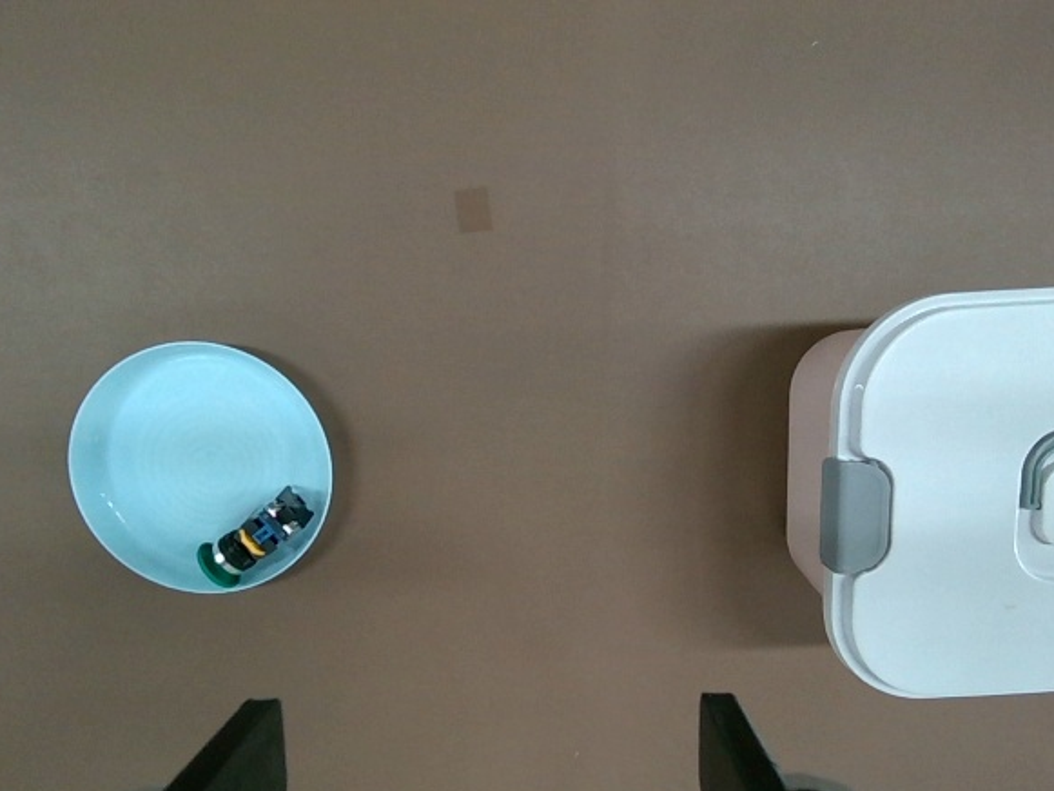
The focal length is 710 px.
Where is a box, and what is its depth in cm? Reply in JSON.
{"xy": [971, 488], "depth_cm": 38.6}
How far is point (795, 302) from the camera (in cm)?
51.6
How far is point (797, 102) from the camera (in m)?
0.492
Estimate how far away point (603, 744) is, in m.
0.574
